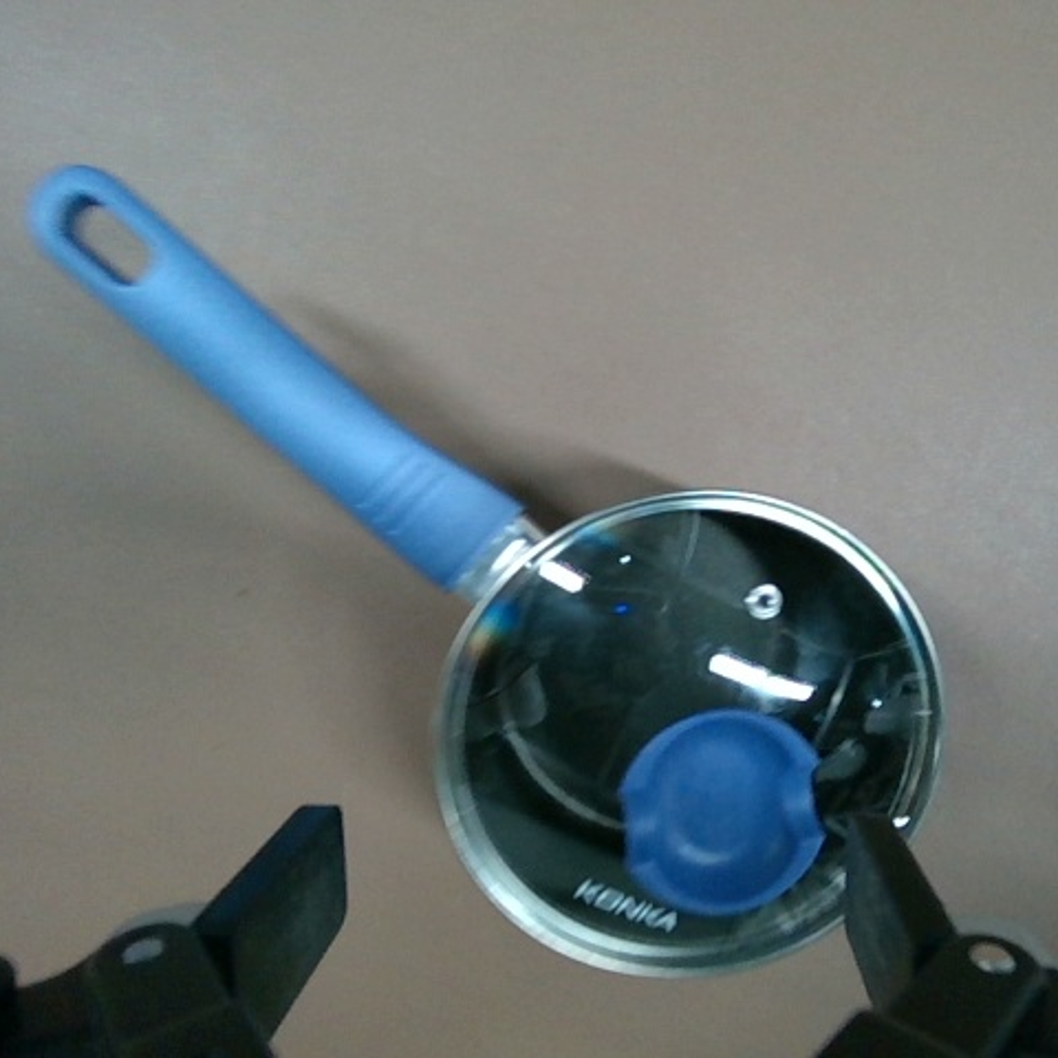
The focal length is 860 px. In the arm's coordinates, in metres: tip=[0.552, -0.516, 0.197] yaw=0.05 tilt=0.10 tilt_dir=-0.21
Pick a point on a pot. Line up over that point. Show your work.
Pot: at (691, 728)
Where the gripper would land: (583, 686)
Gap right in the image ≈ 0.029 m
Gap up in the image ≈ 0.000 m
Image right, in the arm's axes = (cos(yaw), sin(yaw)) = (cos(0.05), sin(0.05)) = (0.999, 0.050)
Image up, in the arm's axes = (-sin(yaw), cos(yaw)) = (-0.050, 0.999)
Move = gap right × image right + gap up × image up = 0.029 × (0.999, 0.050) + 0.000 × (-0.050, 0.999) = (0.029, 0.001) m
Target = tip + move = (0.552, -0.516) + (0.029, 0.001) = (0.581, -0.515) m
Length of the move = √(0.029² + 0.001²) = 0.029 m
Lined up before moving (within 0.02 m)? 0.029 ≥ 0.02, so no
